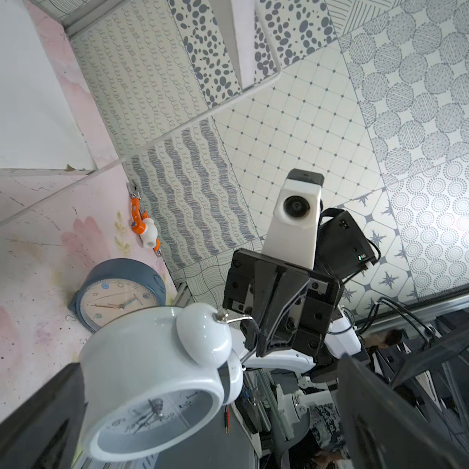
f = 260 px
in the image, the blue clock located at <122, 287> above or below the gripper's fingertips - above
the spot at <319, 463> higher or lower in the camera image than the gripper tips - lower
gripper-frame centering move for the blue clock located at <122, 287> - 0.126 m left, then 0.148 m down
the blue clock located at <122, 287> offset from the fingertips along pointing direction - 0.232 m
